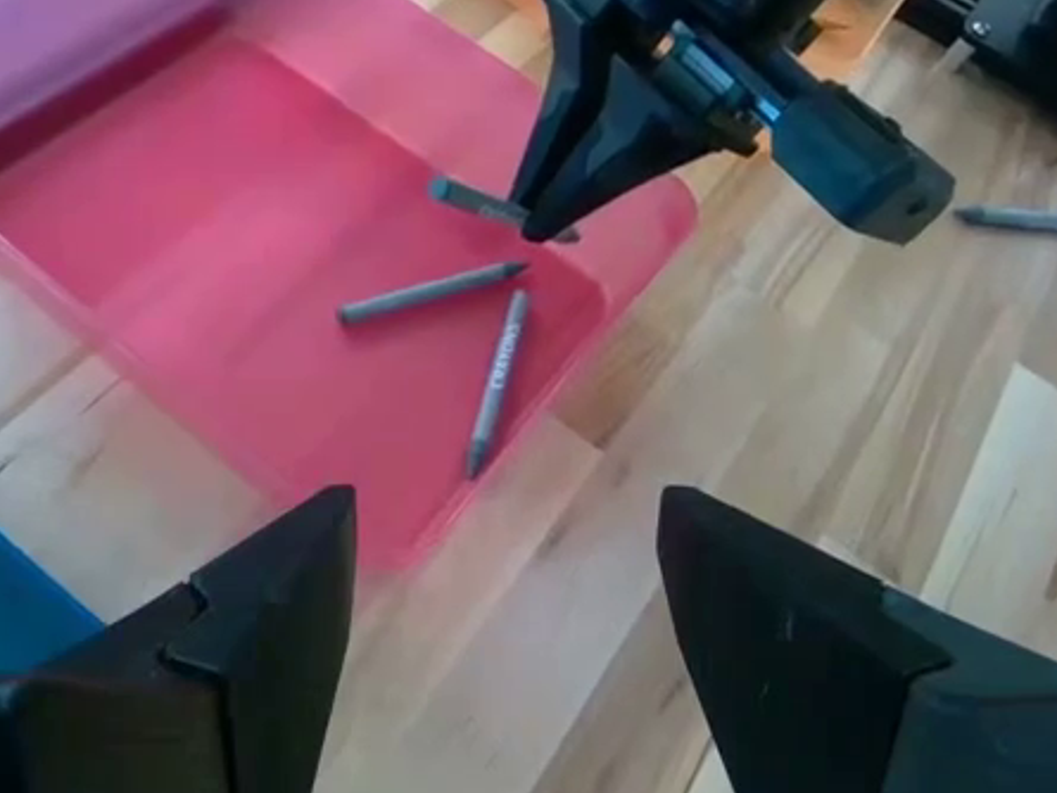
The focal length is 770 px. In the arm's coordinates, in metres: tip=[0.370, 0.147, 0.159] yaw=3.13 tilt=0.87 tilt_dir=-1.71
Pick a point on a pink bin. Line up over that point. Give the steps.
Pink bin: pixel (179, 122)
Going straight down, the gripper lands at: (410, 695)
Error right in the picture ~ -0.115 m
Error up in the picture ~ 0.244 m
Picture right, in the arm's axes = (cos(yaw), sin(yaw)) = (cos(3.13), sin(3.13)) = (-1.000, 0.012)
Picture up, in the arm's axes = (-sin(yaw), cos(yaw)) = (-0.012, -1.000)
Move = error right * picture right + error up * picture up = -0.115 * (-1.000, 0.012) + 0.244 * (-0.012, -1.000) = (0.112, -0.245) m
New position = tip + move = (0.370, 0.147) + (0.112, -0.245) = (0.482, -0.098) m
Distance to move = sqrt(0.112**2 + (-0.245)**2) = 0.269 m
Lined up already (within 0.02 m)? 0.269 >= 0.02, so no
